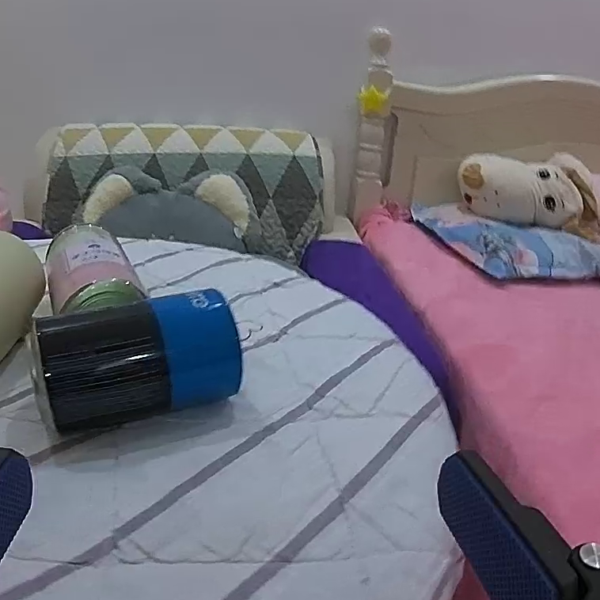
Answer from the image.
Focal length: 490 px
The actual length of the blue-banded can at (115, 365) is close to 4.2 inches.
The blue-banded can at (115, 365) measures 2.3 inches across.
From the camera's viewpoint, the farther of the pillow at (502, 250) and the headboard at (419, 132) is the headboard.
